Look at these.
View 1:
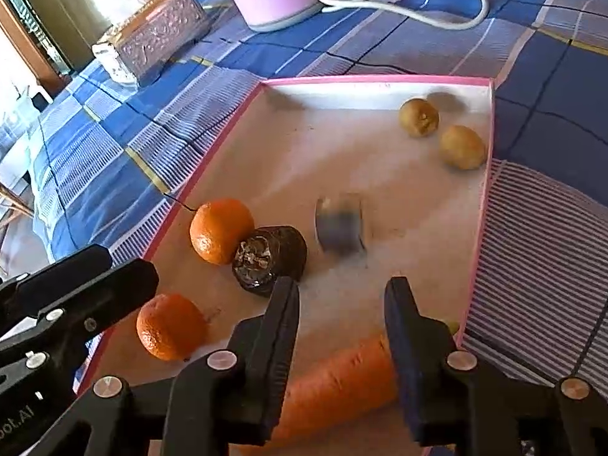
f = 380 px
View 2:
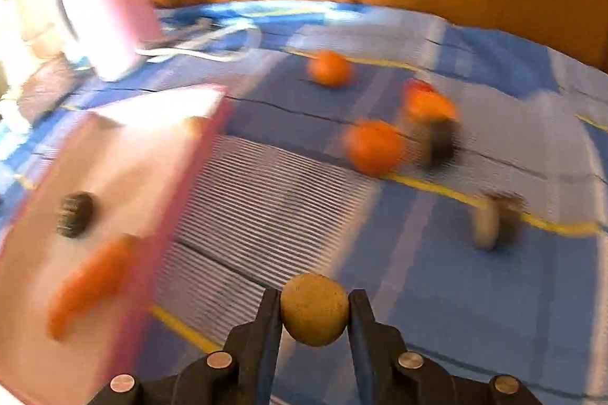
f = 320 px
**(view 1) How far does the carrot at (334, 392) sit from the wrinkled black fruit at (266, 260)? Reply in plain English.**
Around 8.1 centimetres, point to point.

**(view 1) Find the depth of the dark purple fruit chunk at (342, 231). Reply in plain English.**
I'd say 20.0 centimetres.

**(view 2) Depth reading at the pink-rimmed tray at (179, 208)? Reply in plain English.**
About 21.1 centimetres.

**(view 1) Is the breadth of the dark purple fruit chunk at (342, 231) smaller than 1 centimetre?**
Nope

